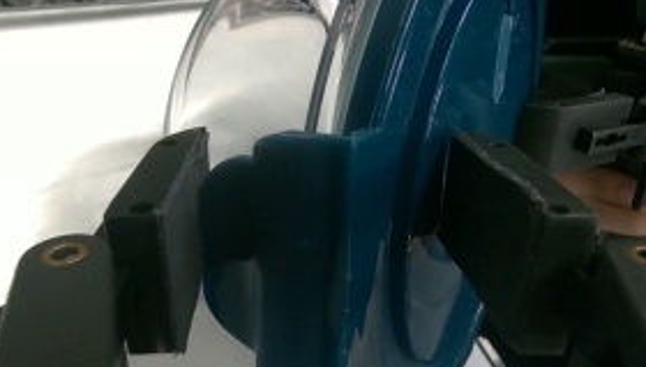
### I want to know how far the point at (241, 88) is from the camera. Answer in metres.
Maybe 0.145 metres.

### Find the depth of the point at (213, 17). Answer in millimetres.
Depth: 161 millimetres.

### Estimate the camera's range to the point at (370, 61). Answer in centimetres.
I'd estimate 9.7 centimetres.

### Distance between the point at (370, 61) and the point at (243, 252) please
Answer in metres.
roughly 0.047 metres

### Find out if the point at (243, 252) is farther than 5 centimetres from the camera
yep

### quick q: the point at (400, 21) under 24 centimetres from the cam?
yep

